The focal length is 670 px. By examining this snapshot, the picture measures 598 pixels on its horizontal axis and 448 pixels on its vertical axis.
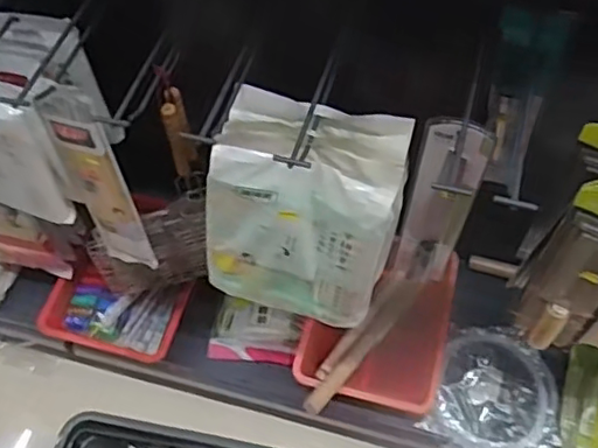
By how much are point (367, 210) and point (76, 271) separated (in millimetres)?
757

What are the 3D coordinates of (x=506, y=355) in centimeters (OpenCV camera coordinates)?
(39.0, 24.7, 125.8)

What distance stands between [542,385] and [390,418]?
291mm

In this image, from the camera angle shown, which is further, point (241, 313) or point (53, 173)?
point (241, 313)

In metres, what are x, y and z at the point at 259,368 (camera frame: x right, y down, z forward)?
(-0.075, 0.278, 1.300)

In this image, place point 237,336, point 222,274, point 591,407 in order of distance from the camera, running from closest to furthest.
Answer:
point 222,274 → point 591,407 → point 237,336

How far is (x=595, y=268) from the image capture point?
2.367 feet

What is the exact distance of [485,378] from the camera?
4.065 ft

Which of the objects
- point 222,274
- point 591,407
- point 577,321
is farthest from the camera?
point 591,407

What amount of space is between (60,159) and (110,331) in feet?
1.67

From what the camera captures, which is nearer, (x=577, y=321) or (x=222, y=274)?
(x=577, y=321)

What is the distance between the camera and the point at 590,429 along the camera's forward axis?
45.65 inches

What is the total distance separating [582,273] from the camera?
73.4 cm

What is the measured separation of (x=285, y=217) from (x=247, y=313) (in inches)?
22.22

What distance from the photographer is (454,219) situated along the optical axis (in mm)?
871

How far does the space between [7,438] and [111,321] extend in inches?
15.71

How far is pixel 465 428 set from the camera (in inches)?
47.03

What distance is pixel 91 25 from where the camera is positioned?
0.82 metres

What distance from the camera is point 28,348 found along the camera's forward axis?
1.41 m

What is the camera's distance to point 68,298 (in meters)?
1.27

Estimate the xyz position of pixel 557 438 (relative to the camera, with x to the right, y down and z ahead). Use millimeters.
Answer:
(459, 380, 1192)

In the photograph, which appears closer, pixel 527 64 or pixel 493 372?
pixel 527 64

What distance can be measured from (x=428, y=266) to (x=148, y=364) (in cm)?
60.9
